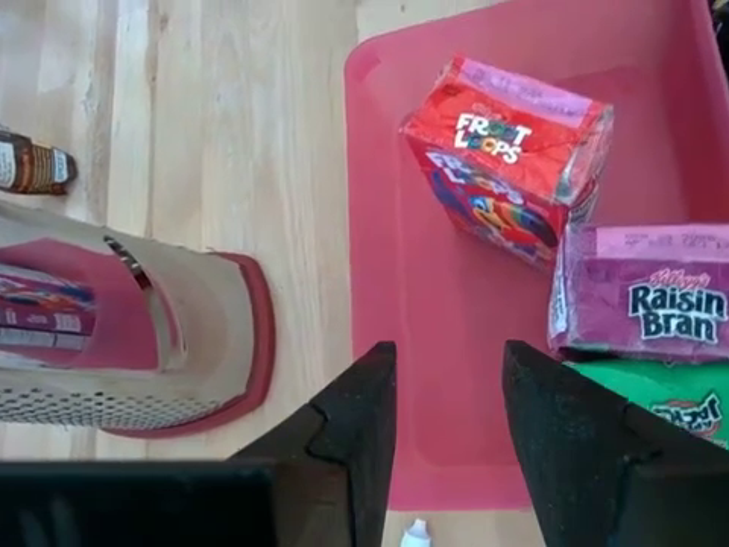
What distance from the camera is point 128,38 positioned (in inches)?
18.59

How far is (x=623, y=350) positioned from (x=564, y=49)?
210mm

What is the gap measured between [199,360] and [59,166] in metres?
0.265

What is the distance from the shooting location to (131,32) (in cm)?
47.2

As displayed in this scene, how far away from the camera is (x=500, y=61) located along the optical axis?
0.298 meters

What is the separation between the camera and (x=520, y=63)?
298mm

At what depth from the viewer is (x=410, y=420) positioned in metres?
0.291

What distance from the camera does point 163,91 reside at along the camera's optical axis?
43.8 cm

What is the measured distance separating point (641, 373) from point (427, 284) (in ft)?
0.550

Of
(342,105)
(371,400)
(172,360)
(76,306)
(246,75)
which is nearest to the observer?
(371,400)

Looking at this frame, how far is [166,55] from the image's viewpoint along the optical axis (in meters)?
0.448

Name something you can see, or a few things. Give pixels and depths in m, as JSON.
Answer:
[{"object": "red carton", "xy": [509, 152], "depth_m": 0.188}, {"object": "pink tray", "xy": [413, 411], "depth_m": 0.292}, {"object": "purple carton", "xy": [679, 289], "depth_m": 0.149}, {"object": "green carton", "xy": [702, 409], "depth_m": 0.140}]

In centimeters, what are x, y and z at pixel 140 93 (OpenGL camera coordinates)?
(-19.6, 15.8, -44.8)

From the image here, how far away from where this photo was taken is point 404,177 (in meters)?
0.332

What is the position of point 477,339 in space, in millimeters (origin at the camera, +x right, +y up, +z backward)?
(68, -39, -288)

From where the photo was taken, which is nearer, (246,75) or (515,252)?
(515,252)

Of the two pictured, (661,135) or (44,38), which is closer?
(661,135)

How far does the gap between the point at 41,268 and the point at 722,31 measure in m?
0.348
